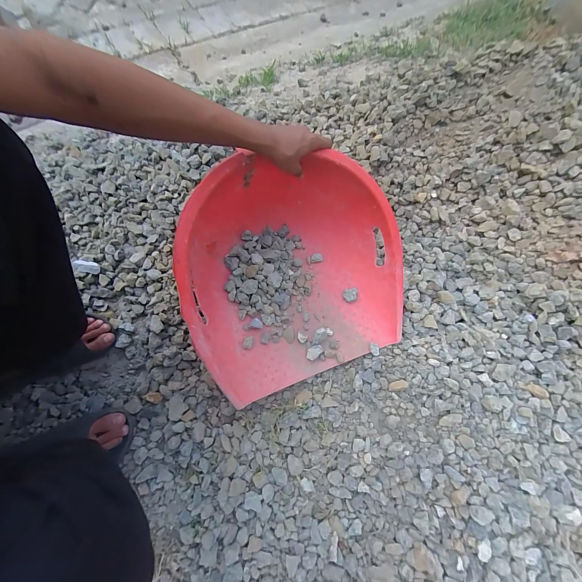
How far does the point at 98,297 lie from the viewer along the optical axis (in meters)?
0.58

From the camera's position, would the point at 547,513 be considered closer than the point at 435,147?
Yes

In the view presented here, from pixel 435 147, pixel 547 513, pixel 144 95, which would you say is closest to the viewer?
pixel 144 95

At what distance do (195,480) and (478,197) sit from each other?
0.86 meters

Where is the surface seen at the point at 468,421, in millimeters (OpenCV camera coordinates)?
(337, 248, 518)

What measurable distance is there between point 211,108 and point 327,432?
0.57 metres

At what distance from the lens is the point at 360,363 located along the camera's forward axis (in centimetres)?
58.3

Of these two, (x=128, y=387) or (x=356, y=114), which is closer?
(x=128, y=387)

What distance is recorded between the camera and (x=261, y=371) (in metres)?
0.53

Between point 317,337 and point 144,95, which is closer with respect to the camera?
point 144,95

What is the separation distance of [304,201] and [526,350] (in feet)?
1.76

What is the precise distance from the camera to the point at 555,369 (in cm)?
52.4

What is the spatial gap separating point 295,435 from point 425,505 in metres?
0.26

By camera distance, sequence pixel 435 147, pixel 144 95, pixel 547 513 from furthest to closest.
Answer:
pixel 435 147 > pixel 547 513 > pixel 144 95

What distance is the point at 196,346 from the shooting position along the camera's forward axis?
1.476 ft

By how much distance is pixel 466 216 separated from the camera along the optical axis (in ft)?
2.18

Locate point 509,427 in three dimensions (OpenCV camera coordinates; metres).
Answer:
(0.406, 0.253, 0.505)

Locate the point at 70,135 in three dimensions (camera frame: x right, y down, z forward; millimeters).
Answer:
(-700, -493, 866)

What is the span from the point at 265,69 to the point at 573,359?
123.3 centimetres

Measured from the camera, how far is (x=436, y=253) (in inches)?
26.23

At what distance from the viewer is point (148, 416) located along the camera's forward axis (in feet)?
1.73

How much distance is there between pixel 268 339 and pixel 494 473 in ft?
1.54

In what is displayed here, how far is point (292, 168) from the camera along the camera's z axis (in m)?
0.45
